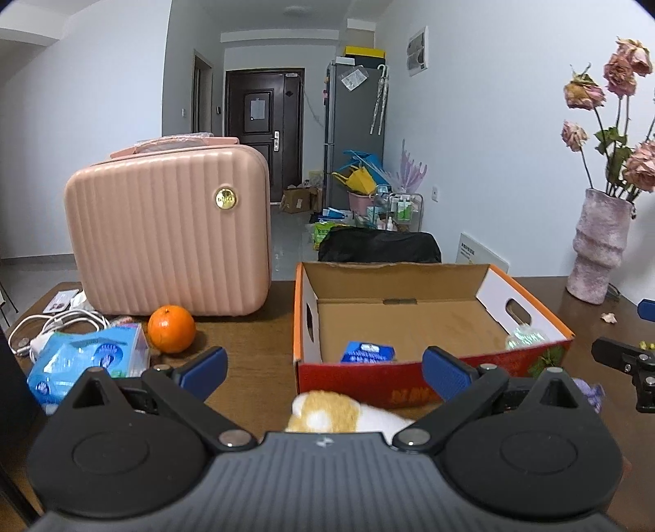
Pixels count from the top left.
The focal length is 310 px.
Question: How far apart are the point at <288, 213> and the point at <220, 226> in real space, point to point?
Answer: Around 3.87 meters, point to point.

Question: i need the depth for the point at <288, 213>
Answer: Maybe 4.14 meters.

Question: Is the point at <220, 226> farther from the camera than the point at <443, 61>? Return a boolean.
Answer: false

